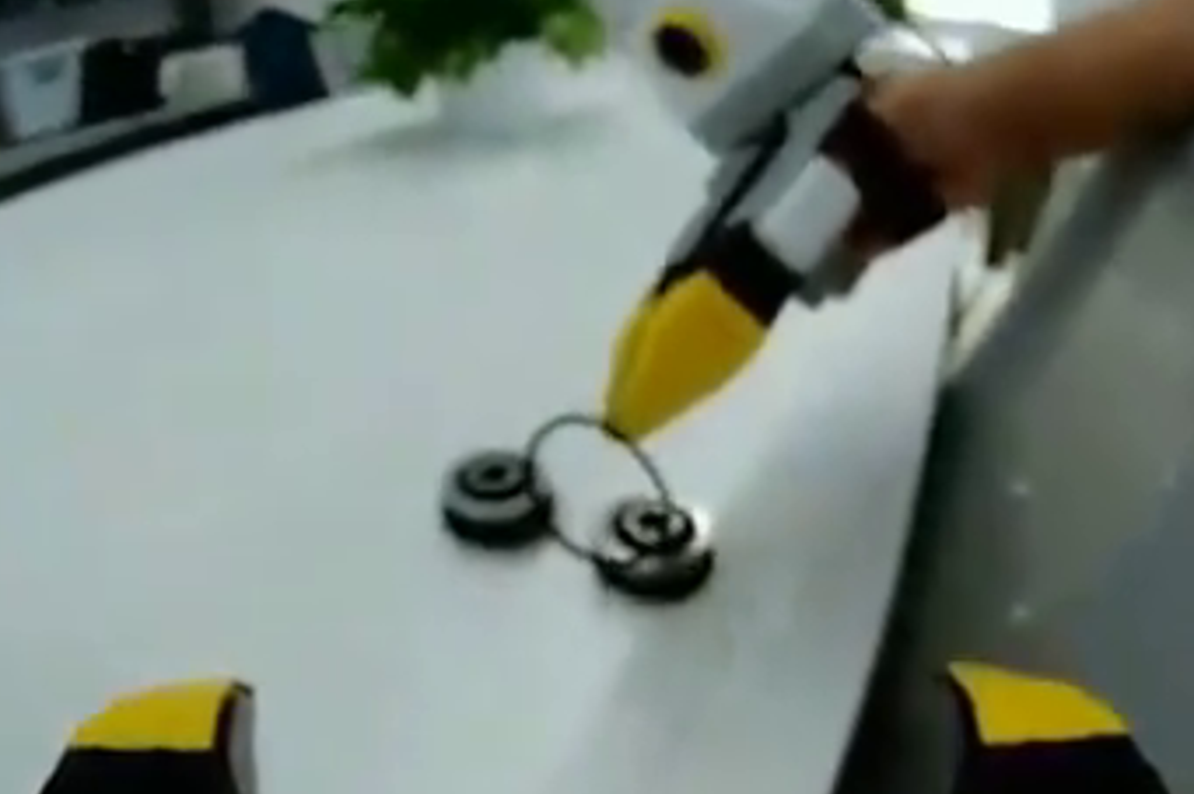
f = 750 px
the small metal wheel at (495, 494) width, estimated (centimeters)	4.0
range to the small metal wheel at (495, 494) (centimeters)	26.8
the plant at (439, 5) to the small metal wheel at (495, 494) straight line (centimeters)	74.3
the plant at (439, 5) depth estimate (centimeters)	83.0
